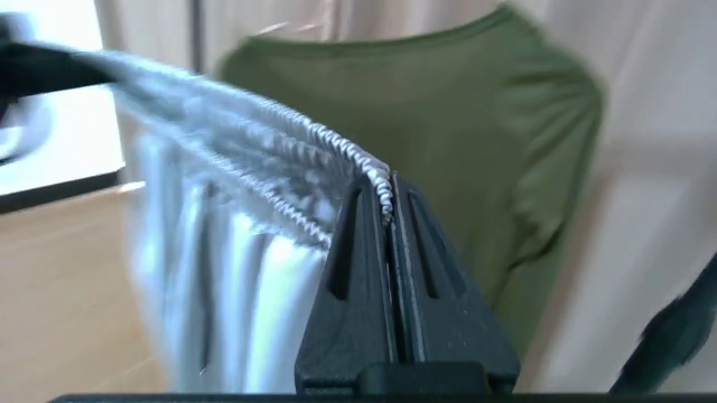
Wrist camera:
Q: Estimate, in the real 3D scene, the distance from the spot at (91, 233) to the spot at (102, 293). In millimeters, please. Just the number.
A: 355
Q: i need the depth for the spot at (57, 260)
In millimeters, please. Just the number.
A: 1280
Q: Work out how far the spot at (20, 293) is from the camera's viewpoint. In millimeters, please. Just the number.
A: 1155
